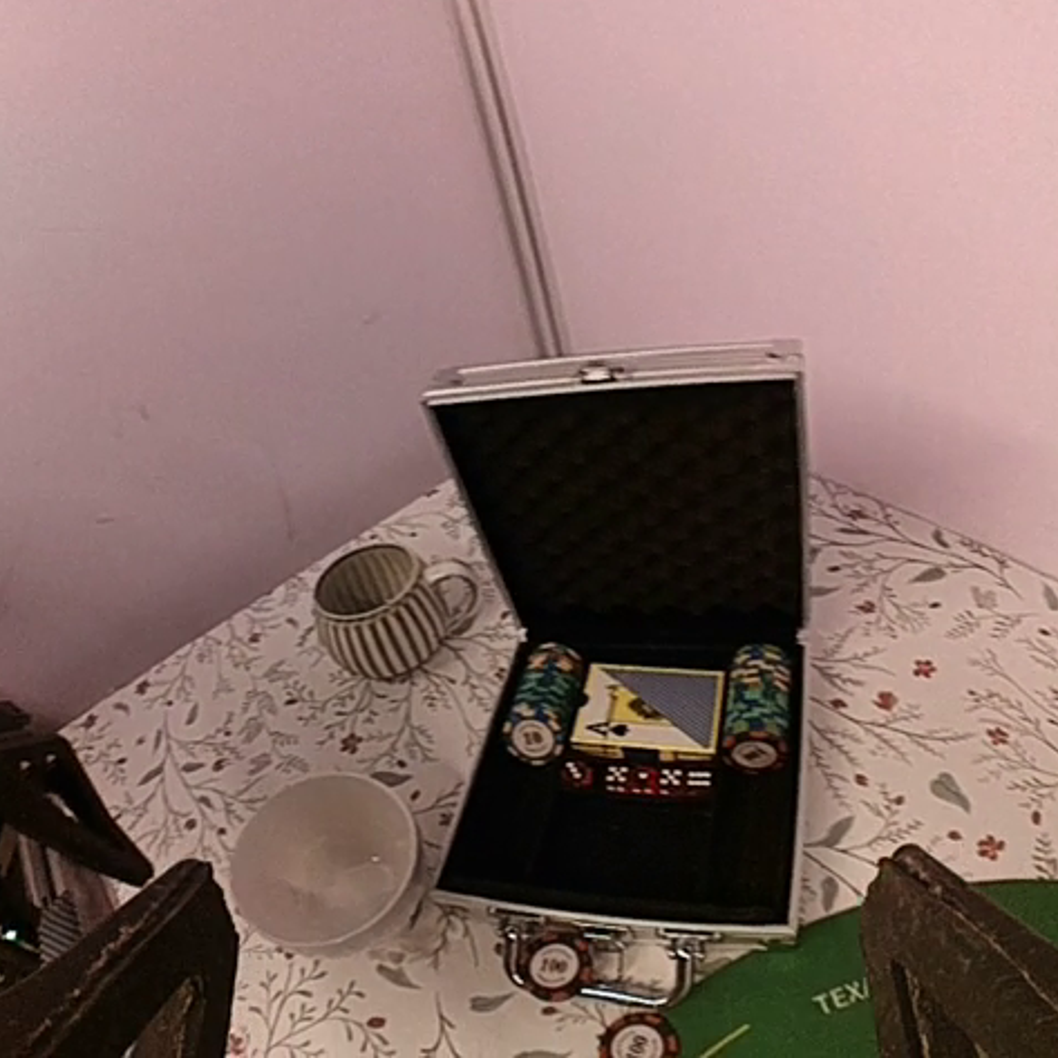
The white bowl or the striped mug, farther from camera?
striped mug
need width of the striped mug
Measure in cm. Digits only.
10.8
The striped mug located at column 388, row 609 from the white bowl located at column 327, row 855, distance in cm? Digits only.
17.9
